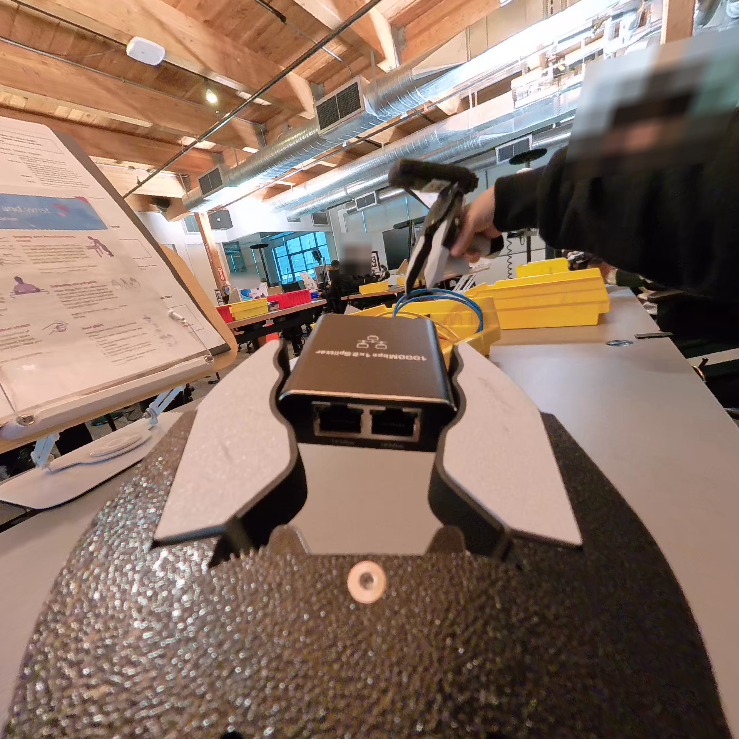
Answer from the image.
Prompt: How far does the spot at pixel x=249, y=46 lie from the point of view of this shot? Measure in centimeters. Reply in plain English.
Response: The distance from the camera to the spot at pixel x=249, y=46 is 336.8 cm.

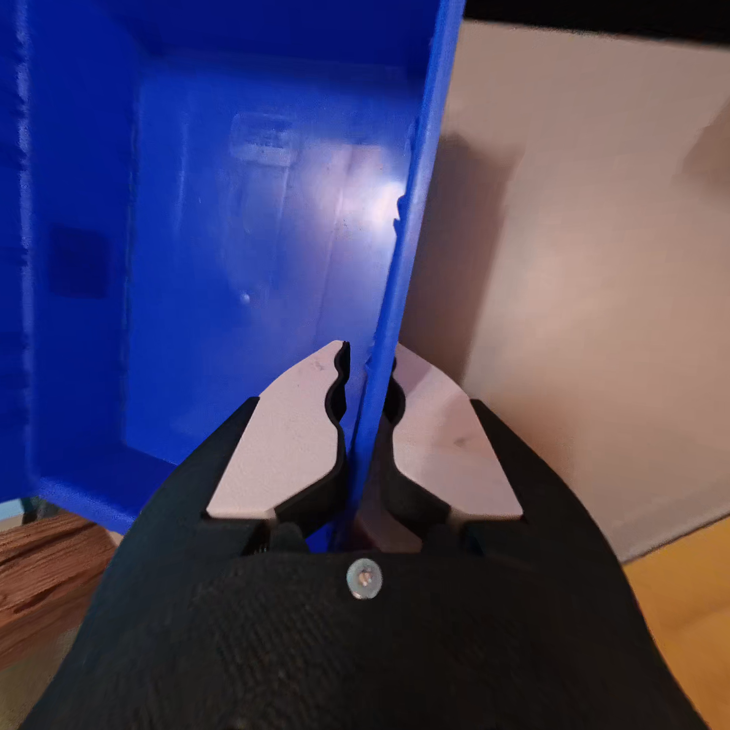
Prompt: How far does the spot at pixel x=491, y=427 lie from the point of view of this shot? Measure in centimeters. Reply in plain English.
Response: The distance from the camera to the spot at pixel x=491, y=427 is 8.4 cm.

